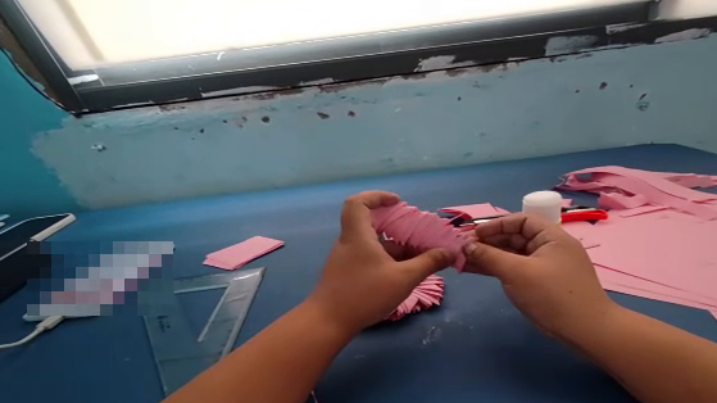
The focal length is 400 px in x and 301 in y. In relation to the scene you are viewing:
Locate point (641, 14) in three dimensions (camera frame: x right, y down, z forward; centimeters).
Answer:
(45.3, -39.2, 65.5)

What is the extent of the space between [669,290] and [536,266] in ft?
0.541

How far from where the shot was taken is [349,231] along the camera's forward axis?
0.863 feet

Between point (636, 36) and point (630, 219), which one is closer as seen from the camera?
point (630, 219)

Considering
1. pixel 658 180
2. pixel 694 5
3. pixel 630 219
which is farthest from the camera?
pixel 694 5

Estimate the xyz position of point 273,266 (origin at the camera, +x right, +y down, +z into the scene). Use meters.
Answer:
(-0.093, 0.097, 0.450)

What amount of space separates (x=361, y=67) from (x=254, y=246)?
0.437 metres

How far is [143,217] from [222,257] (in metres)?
0.354

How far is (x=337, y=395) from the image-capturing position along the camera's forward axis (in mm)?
247

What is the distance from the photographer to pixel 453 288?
350 millimetres

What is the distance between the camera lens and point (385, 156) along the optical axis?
782 millimetres

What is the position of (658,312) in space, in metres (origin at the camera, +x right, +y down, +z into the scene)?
(0.231, 0.111, 0.271)

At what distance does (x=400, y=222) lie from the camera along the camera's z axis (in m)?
0.287

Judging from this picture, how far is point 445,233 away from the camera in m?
0.279

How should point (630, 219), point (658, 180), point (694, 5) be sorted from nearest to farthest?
point (630, 219), point (658, 180), point (694, 5)

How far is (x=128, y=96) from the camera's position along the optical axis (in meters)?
0.756

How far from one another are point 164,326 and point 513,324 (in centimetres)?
30.7

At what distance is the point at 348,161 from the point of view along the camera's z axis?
798 mm

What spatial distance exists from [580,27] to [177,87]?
0.664 meters

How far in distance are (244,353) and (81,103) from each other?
0.744m

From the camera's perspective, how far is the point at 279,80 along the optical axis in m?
0.731

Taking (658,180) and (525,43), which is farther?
(525,43)
